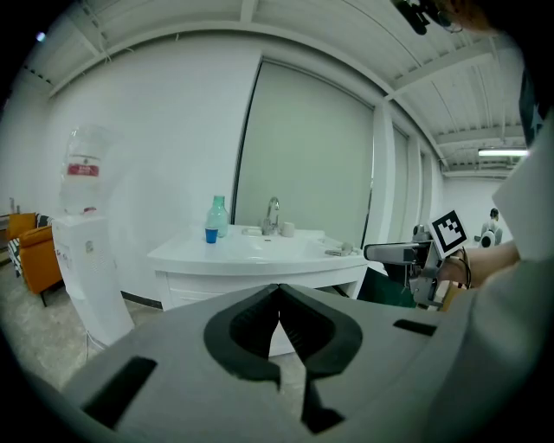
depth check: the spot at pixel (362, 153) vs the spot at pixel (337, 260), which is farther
spot at pixel (362, 153)
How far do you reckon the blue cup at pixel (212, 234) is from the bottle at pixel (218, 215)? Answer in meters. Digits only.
0.140
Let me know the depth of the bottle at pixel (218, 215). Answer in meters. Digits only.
0.712
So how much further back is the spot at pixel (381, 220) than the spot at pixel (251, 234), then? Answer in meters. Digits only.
0.482
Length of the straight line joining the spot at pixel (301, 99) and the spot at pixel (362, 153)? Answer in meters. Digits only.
0.910
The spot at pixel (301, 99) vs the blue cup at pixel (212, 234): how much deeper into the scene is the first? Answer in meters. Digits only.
0.407
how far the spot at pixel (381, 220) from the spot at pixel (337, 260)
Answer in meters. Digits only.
1.247
